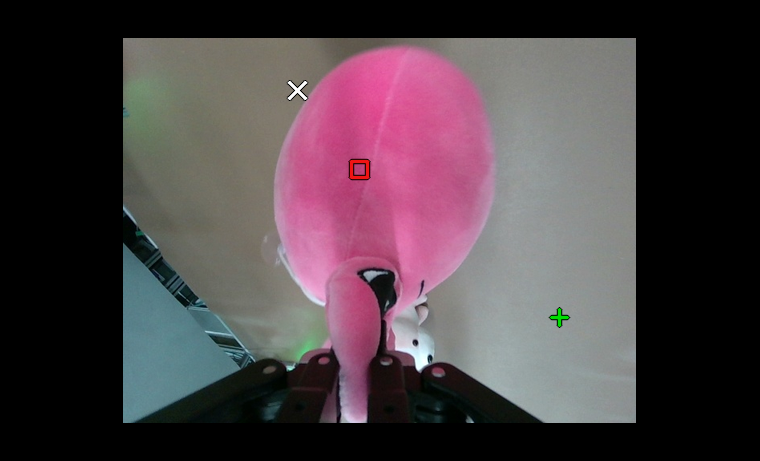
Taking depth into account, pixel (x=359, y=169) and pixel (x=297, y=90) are 12 inches apart.
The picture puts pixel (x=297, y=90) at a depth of 16 inches.
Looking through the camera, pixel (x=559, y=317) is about 23 inches away.
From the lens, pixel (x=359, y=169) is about 6 inches away.
